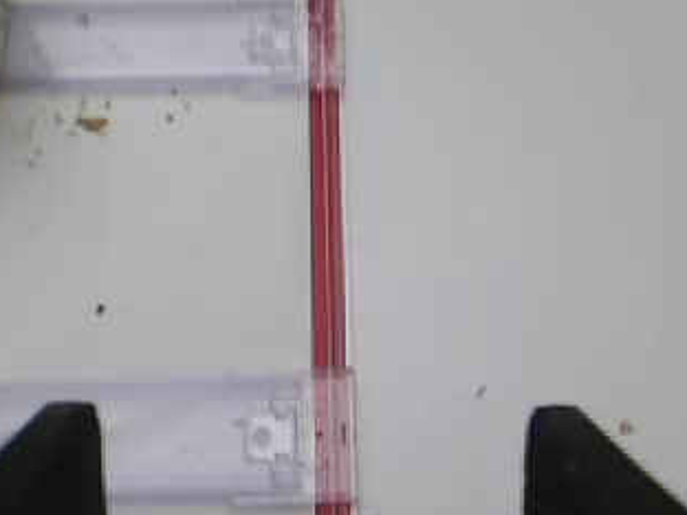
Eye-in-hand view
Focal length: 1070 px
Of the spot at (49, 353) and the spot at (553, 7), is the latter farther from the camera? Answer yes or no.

yes

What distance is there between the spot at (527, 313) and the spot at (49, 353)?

14.5 centimeters

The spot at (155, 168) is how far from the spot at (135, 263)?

3.3 centimeters

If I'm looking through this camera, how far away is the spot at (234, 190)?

34.3 centimeters

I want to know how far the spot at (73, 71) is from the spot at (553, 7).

16.6 centimeters

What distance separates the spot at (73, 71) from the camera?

35.7 centimeters

